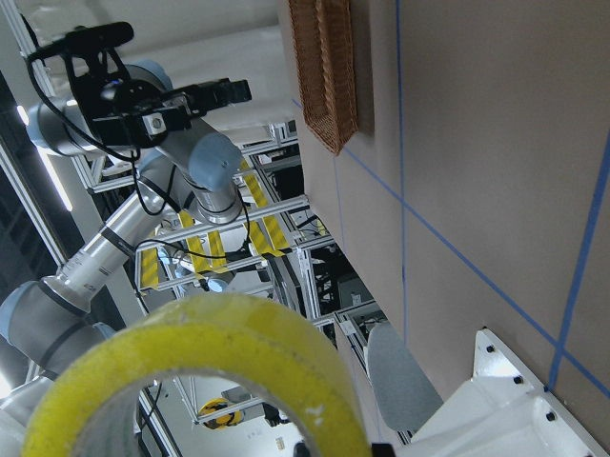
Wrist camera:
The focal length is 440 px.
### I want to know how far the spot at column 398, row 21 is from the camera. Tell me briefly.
Roughly 26.8 inches from the viewpoint.

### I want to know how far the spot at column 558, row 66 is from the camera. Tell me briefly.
Roughly 16.5 inches from the viewpoint.

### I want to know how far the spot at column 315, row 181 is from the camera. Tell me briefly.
Roughly 57.7 inches from the viewpoint.

